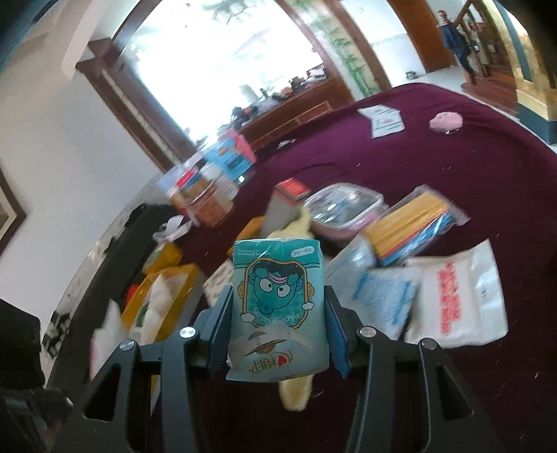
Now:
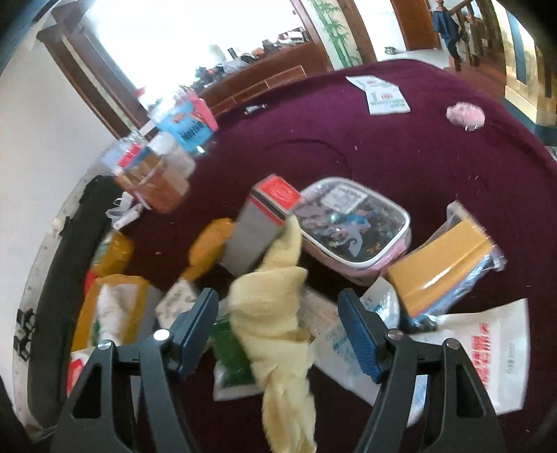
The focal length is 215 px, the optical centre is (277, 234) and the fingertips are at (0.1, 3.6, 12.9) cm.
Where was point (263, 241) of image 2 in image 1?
[283, 219]
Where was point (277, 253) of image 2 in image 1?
[292, 224]
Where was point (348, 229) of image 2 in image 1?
[339, 209]
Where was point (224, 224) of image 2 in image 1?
[259, 219]
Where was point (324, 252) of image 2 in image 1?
[323, 225]
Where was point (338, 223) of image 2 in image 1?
[333, 208]
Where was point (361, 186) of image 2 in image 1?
[354, 186]
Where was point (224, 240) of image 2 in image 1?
[259, 226]
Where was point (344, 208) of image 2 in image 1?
[338, 200]
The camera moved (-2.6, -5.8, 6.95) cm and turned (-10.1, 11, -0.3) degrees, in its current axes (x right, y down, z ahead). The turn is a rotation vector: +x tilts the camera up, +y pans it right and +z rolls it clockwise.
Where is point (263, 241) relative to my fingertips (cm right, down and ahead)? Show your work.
In image 1: (283, 219)
Lens distortion: small
With the camera's turn undone = (283, 219) rotated by (10.1, -11, 0.3) degrees = (241, 179)
Disparity in y = 179 - 241 = -62 px
Pixels from centre = 179 - 234 = -55 px
Depth = (focal length * move down - pixels from centre * move ahead) / disparity = (215 * (-5.8) - (-55) * 6.95) / (-62) = (-1247 - (-382.25)) / (-62) = -864.75 / (-62) = 13.9 cm
Right of the camera = (x - centre x) * depth / focal length = (263 - 277) * 13.9 / 215 = -0.9 cm
Down from the camera = (y - centre y) * depth / focal length = (241 - 234) * 13.9 / 215 = 0.5 cm
From the fingertips = (right, down, depth) - fingertips = (-0.9, 0.5, 13.9) - (0.1, 3.6, 12.9) = (-1.0, -3.1, 1.0) cm
Between the fingers? no
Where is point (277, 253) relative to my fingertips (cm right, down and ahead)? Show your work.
In image 1: (292, 224)
Lens distortion: small
With the camera's turn undone = (292, 224) rotated by (10.1, -11, 0.3) degrees = (250, 185)
Disparity in y = 185 - 253 = -68 px
Pixels from centre = 185 - 234 = -49 px
Depth = (focal length * move down - pixels from centre * move ahead) / disparity = (215 * (-5.8) - (-49) * 6.95) / (-68) = (-1247 - (-340.55)) / (-68) = -906.45 / (-68) = 13.3 cm
Right of the camera = (x - centre x) * depth / focal length = (277 - 277) * 13.3 / 215 = 0.0 cm
Down from the camera = (y - centre y) * depth / focal length = (253 - 234) * 13.3 / 215 = 1.2 cm
From the fingertips = (right, down, depth) - fingertips = (0.0, 1.2, 13.3) - (0.1, 3.6, 12.9) = (-0.1, -2.4, 0.4) cm
Between the fingers? no
